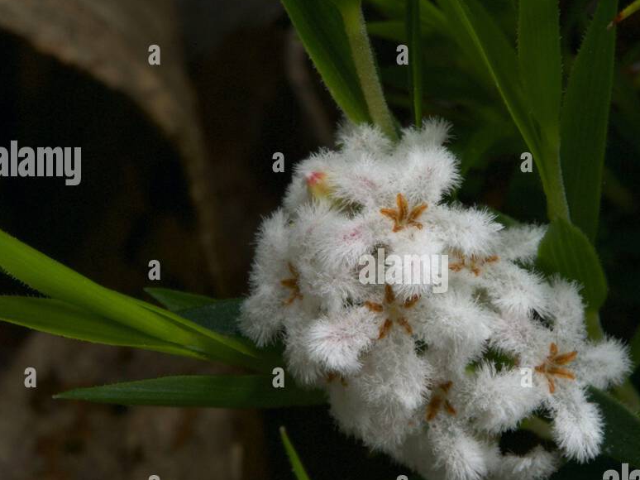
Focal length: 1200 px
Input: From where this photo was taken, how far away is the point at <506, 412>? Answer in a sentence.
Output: The camera sees the point at <506, 412> at a depth of 78 millimetres.
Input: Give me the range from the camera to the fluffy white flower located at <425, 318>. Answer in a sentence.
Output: Relative to the camera, the fluffy white flower located at <425, 318> sits at a depth of 76 millimetres.
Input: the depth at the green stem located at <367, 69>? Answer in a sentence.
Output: The estimated depth of the green stem located at <367, 69> from the camera is 83 millimetres.
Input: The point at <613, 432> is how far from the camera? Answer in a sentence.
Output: The photo places the point at <613, 432> at a depth of 82 millimetres.
